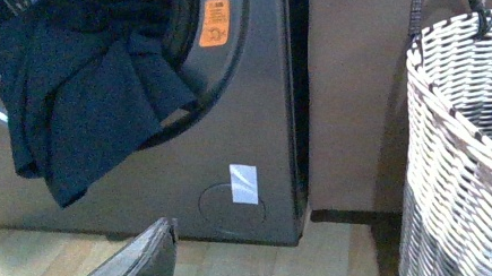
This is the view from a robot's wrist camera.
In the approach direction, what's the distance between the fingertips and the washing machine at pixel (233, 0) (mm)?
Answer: roughly 409 millimetres
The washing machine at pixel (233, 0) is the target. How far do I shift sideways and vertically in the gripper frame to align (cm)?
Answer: left 9.4 centimetres, then down 5.6 centimetres
